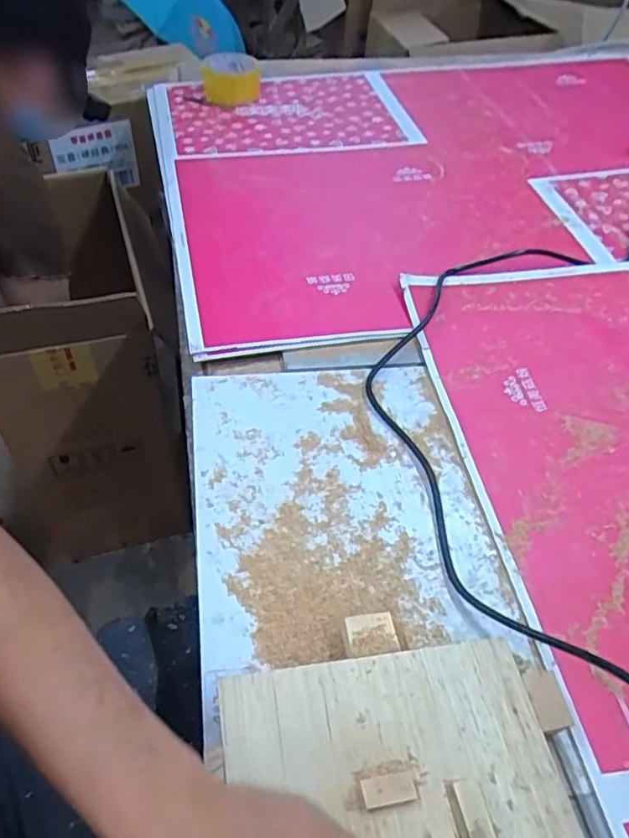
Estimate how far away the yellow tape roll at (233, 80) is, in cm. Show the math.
Edge pixels: (201, 80), (260, 80)
Actual size ≈ 10.1 cm
Size in the image = 260 - 201 = 59 px
Focal length ≈ 600 px
Distance from the camera = focal length * actual size / size in the image = 600 * 10.1 / 59 = 102.7 cm
